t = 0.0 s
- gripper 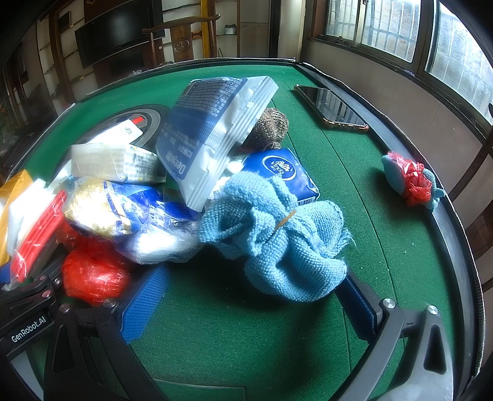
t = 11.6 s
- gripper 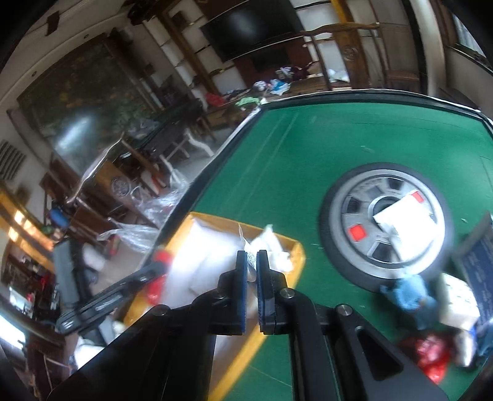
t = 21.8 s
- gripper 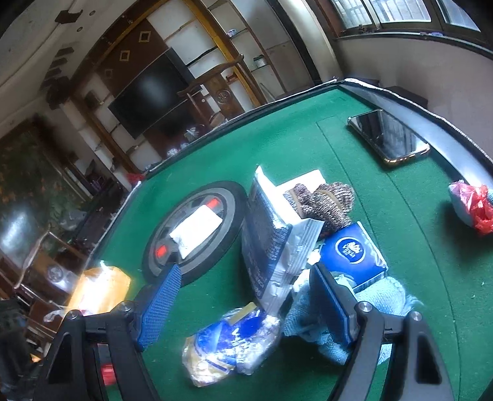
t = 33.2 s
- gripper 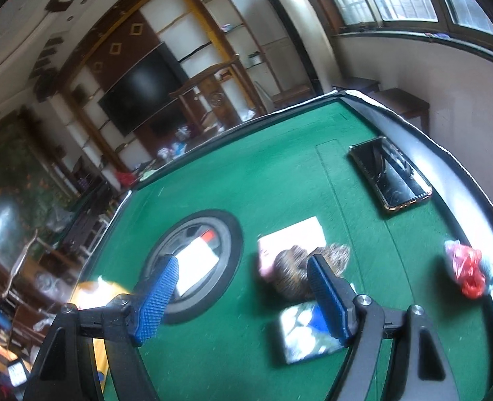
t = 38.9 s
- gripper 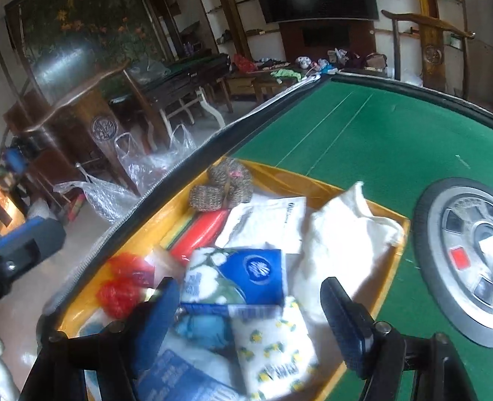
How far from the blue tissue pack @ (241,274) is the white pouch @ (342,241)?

around 7.5 centimeters

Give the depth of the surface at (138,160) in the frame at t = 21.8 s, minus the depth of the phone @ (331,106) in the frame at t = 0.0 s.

249.1 centimeters

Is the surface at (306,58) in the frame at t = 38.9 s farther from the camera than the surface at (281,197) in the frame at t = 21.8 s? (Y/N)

Y

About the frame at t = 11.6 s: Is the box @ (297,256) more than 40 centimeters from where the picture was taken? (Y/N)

N

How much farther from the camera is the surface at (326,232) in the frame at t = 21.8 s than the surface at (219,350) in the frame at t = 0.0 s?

6.9 centimeters

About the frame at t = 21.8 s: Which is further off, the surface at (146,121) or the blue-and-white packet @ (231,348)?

the surface at (146,121)

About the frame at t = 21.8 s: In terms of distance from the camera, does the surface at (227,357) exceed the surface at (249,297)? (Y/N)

N

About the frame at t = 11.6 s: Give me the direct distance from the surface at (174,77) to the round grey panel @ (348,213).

around 335.8 centimeters

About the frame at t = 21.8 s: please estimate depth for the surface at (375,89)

around 33.8 centimeters

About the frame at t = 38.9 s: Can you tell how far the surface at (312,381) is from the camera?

around 10.6 centimeters

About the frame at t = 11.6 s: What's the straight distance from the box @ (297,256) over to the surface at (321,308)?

around 13.8 centimeters

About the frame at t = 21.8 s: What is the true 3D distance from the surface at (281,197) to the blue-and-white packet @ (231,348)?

around 11.6 centimeters

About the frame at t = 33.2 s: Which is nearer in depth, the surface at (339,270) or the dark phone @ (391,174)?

the surface at (339,270)

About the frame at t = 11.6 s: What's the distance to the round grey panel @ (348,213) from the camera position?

around 24.0 centimeters

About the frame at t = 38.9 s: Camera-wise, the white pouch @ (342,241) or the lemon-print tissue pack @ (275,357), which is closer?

the lemon-print tissue pack

